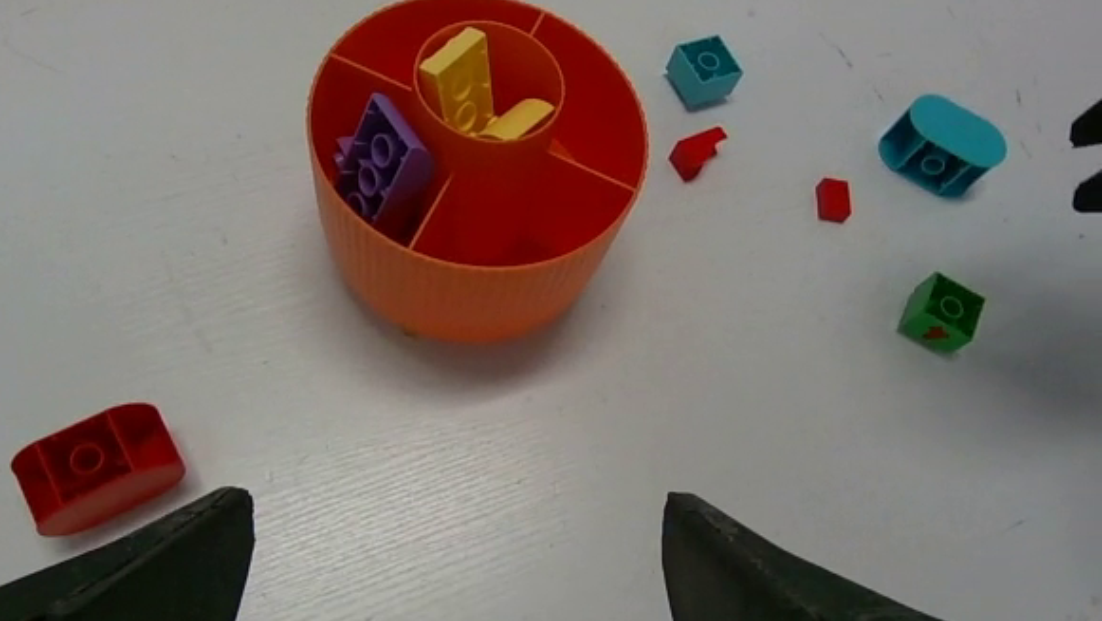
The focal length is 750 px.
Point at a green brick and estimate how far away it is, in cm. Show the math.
Location: (939, 319)
Opposite edges: (926, 346), (958, 283)
Apparent size = √((958 − 926)² + (346 − 283)²) = 71 px
Actual size ≈ 4.0 cm
Depth = focal length × actual size ÷ apparent size = 750 × 4.0 ÷ 71 = 42.3 cm
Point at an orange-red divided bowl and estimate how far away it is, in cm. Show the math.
Location: (518, 219)
Opposite edges: (385, 318), (539, 9)
Apparent size = √((539 − 385)² + (318 − 9)²) = 345 px
Actual size ≈ 16.2 cm
Depth = focal length × actual size ÷ apparent size = 750 × 16.2 ÷ 345 = 35.2 cm
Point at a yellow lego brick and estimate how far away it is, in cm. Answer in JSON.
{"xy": [454, 76], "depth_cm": 30.4}
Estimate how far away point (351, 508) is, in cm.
35.6
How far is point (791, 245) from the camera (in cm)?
43.9
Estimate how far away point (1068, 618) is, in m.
0.383
